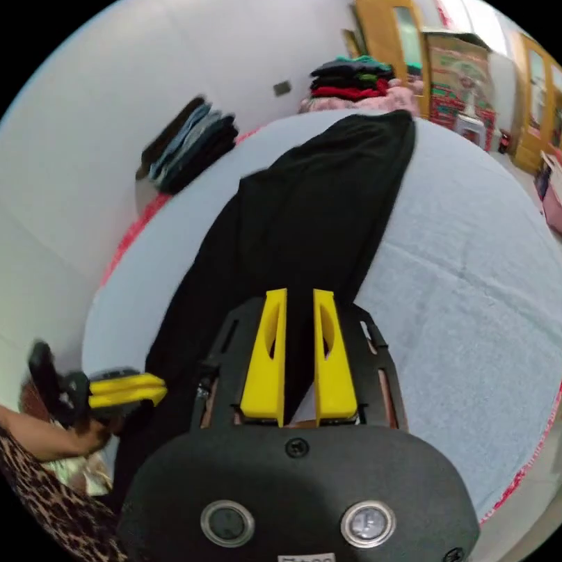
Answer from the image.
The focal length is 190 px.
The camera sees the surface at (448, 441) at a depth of 9 cm.
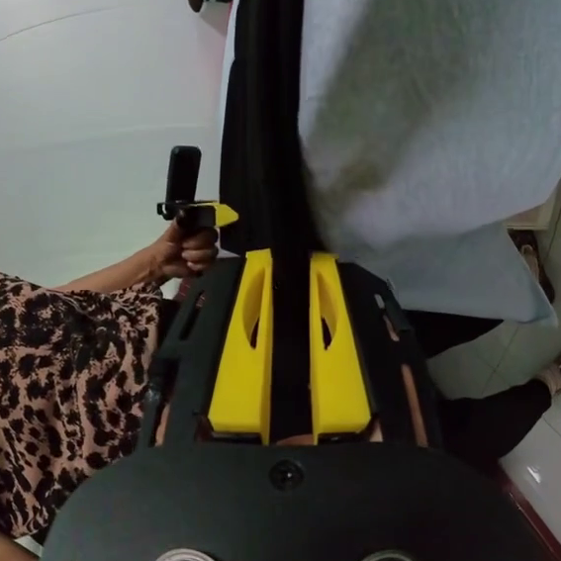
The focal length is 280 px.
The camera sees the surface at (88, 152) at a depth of 107 cm.
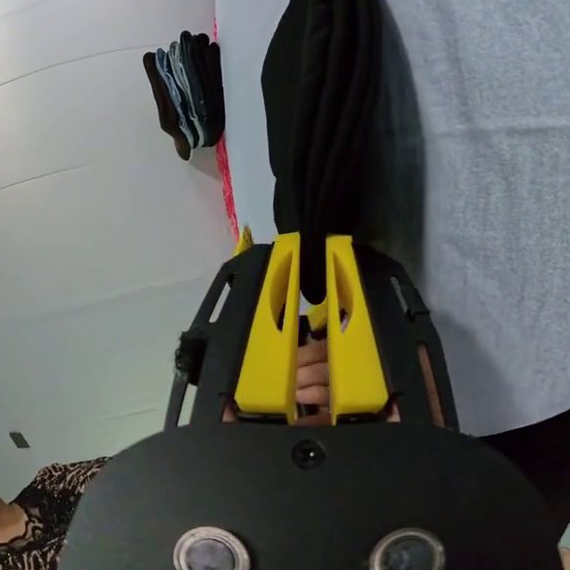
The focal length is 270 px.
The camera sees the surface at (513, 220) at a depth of 13 cm.
